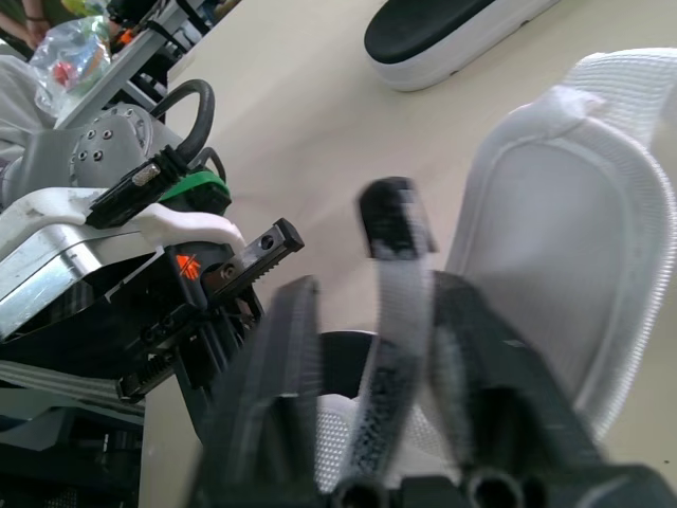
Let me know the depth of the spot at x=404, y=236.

Its depth is about 8.6 cm.

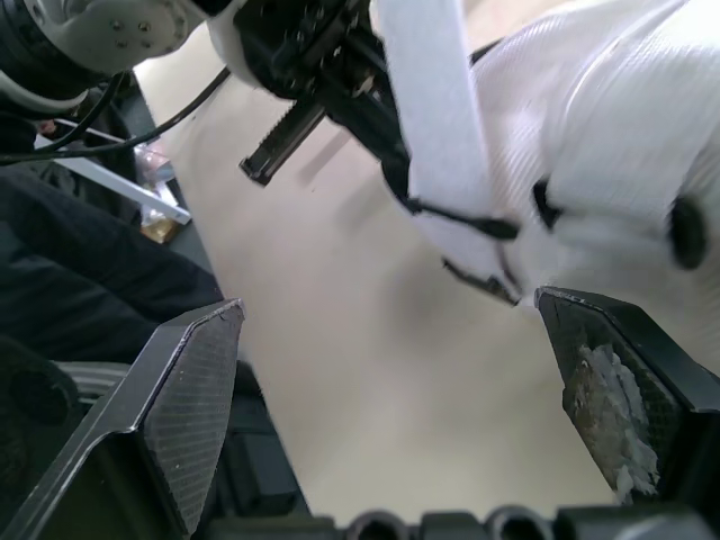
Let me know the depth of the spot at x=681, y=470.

Its depth is about 6.0 cm.

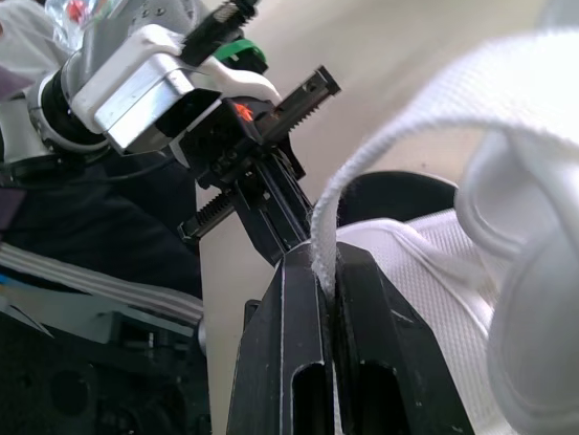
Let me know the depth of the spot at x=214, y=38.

Its depth is about 16.3 cm.

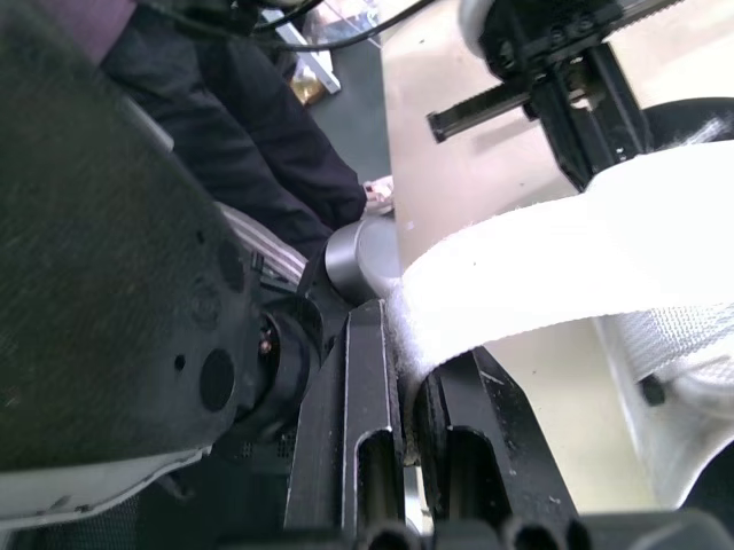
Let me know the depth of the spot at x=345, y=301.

Its depth is about 40.5 cm.

